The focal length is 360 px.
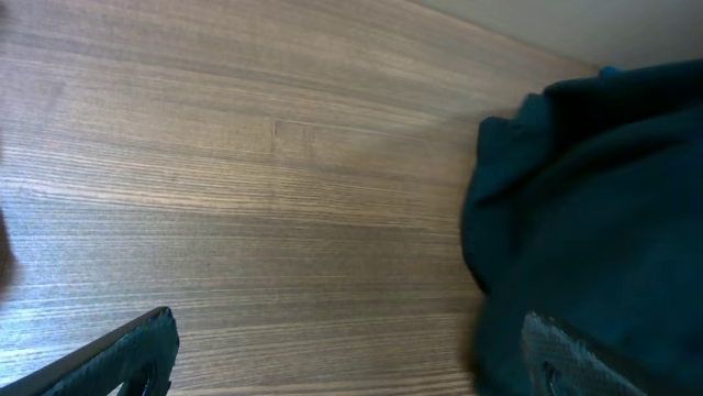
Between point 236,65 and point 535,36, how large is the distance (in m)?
0.536

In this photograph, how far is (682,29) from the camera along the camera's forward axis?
2.074 ft

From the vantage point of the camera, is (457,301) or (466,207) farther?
(466,207)

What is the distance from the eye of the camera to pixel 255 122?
0.323 metres

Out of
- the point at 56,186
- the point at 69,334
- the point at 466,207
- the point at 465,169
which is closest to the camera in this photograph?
the point at 69,334

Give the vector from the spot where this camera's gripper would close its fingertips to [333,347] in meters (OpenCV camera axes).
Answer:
(-0.013, 0.073, 0.162)

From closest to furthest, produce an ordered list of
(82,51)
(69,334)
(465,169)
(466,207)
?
(69,334)
(82,51)
(466,207)
(465,169)

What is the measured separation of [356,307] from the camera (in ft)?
0.913

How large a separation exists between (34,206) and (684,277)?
408mm

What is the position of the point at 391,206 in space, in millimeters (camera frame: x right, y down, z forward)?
(37, 7, 338)

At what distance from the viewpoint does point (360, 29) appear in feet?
1.485

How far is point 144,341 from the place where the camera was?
0.265 ft

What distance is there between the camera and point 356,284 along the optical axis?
287mm

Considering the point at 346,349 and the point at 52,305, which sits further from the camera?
the point at 346,349

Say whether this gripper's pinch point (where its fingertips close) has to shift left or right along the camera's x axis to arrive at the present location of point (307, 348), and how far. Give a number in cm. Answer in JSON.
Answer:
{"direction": "left", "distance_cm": 3.1}

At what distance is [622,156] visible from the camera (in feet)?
0.915

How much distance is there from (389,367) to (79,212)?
0.242 m

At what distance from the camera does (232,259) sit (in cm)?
25.8

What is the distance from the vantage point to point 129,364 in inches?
2.96

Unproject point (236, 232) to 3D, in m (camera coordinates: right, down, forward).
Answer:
(-0.087, 0.025, 0.269)

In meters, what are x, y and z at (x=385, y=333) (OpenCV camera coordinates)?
(0.025, 0.105, 0.277)

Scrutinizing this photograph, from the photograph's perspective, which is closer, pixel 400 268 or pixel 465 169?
pixel 400 268

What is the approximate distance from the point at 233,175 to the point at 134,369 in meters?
0.225

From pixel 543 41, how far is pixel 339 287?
1.986 feet

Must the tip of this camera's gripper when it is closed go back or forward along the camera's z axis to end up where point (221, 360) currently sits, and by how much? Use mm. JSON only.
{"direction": "forward", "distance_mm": 131}

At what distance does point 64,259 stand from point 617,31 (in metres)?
0.834

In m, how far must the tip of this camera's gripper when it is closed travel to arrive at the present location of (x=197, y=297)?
0.179
